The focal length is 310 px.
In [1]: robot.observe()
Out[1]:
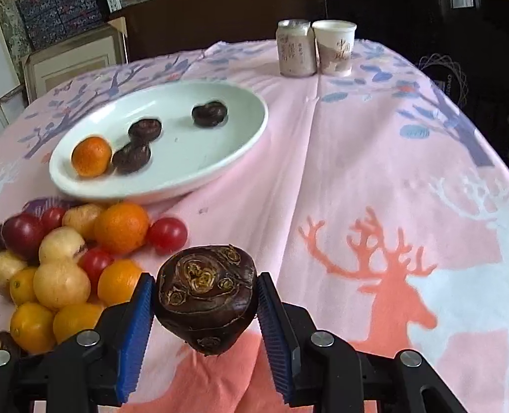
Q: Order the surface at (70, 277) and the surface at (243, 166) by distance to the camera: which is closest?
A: the surface at (70, 277)
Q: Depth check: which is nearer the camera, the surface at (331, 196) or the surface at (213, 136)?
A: the surface at (331, 196)
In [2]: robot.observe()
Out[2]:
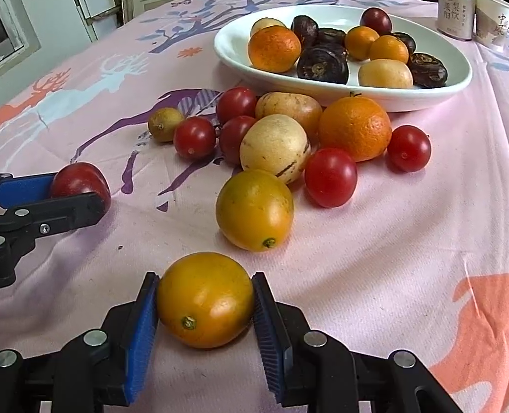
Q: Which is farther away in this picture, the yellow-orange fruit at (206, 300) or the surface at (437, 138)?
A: the surface at (437, 138)
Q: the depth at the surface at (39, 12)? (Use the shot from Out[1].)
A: approximately 107.8 cm
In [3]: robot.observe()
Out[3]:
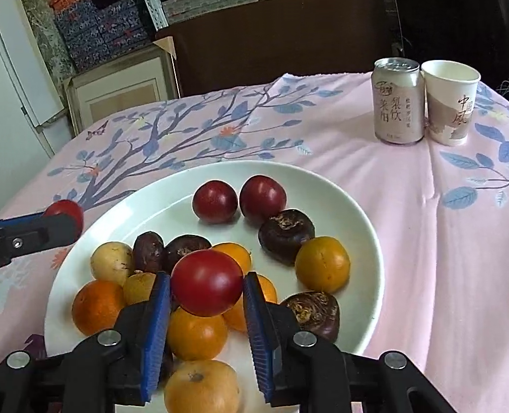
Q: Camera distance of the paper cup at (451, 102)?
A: approximately 26.7 cm
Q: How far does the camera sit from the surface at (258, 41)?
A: approximately 101.5 cm
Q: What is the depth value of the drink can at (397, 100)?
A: approximately 29.4 cm
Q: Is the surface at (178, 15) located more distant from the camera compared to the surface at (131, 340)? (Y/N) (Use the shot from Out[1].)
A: Y
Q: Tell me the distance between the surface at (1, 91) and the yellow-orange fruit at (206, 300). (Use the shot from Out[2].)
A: approximately 135.4 cm
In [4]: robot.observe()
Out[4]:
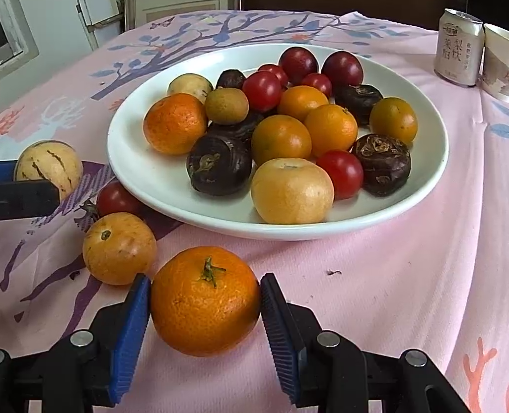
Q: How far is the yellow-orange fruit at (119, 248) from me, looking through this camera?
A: approximately 14.1 cm
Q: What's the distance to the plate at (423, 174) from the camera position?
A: approximately 16.4 cm
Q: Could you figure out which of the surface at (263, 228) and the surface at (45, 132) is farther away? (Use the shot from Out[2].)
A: the surface at (45, 132)
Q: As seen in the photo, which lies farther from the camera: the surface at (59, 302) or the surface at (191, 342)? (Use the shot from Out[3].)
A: the surface at (59, 302)
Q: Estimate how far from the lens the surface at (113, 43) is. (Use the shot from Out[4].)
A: approximately 51.4 cm
